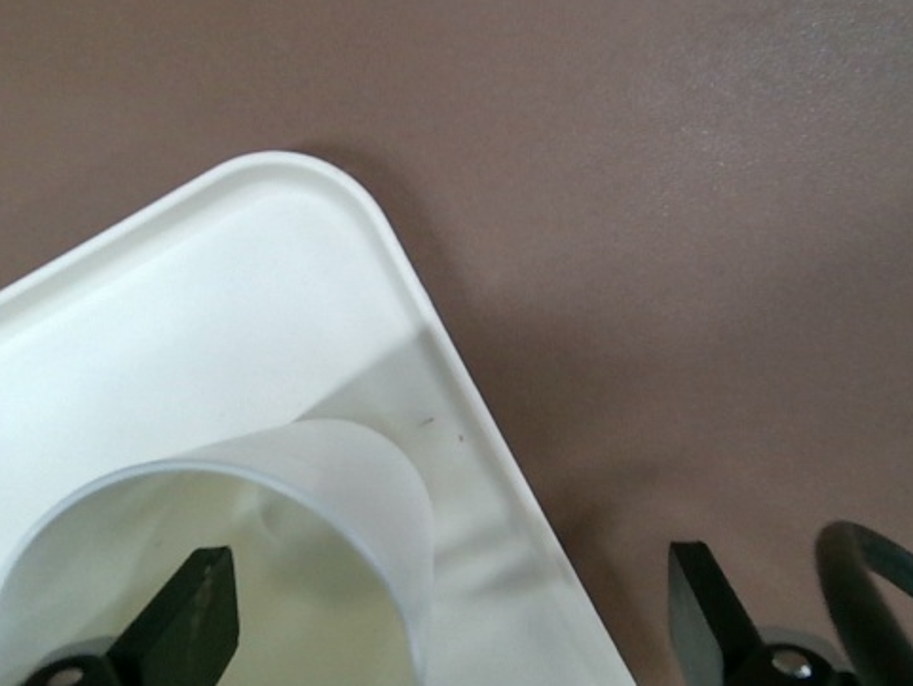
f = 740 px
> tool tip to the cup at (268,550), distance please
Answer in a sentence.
The cup at (268,550) is located 7 cm from the end effector's fingertips.
